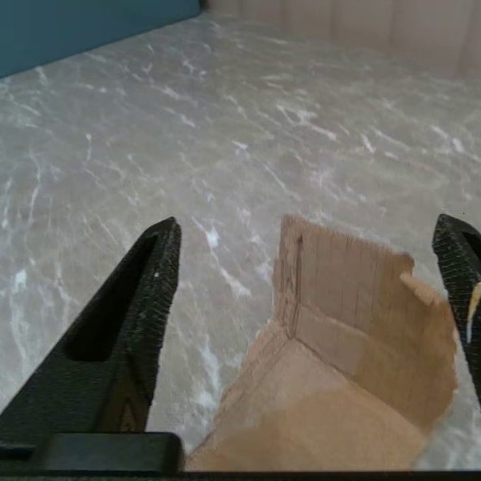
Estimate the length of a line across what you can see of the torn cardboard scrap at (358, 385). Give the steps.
True size ≈ 7.9 cm
Opposite edges: (253, 344), (439, 418)
Size in pixels = √((439 - 253)² + (418 - 344)²) = 200 px
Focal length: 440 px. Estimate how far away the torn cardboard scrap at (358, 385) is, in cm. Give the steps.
Depth = focal length · true size / size in pixels = 440 · 7.9 / 200 = 17.4 cm
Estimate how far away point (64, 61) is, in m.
0.46
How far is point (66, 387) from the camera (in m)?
0.07
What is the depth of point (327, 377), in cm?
17.6
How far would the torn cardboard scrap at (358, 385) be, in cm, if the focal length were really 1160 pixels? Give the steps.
Depth = focal length · true size / size in pixels = 1160 · 7.9 / 200 = 45.8 cm
